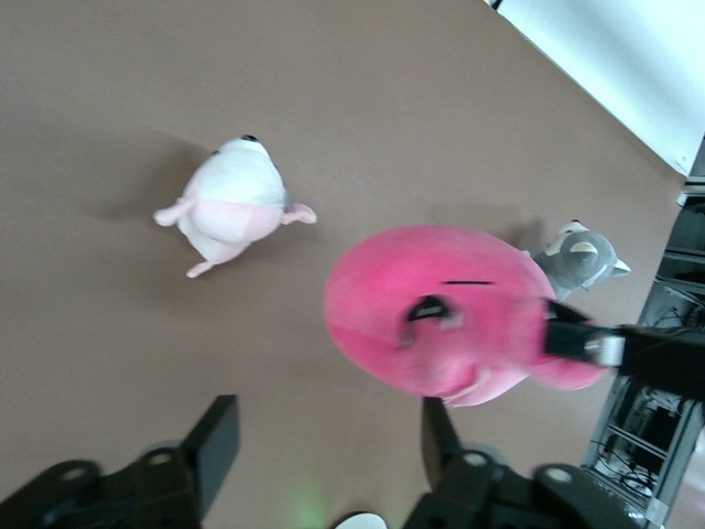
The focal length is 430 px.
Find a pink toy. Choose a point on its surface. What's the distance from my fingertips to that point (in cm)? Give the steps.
Where the fingertips would meet: pixel (329, 430), depth ≈ 16.4 cm
Pink toy: pixel (436, 308), depth ≈ 37.9 cm
Forward = object depth - fingertip depth = 37.9 - 16.4 = 21.5 cm
Right of the fingertips ≈ 8.2 cm
Down from the fingertips ≈ -2.8 cm
Straight-line distance = √(forward² + right² + down²) = √(21.5² + 8.2² + (-2.8)²) = 23.2 cm
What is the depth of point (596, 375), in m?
0.358
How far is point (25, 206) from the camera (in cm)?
47.5
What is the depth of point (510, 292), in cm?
36.8
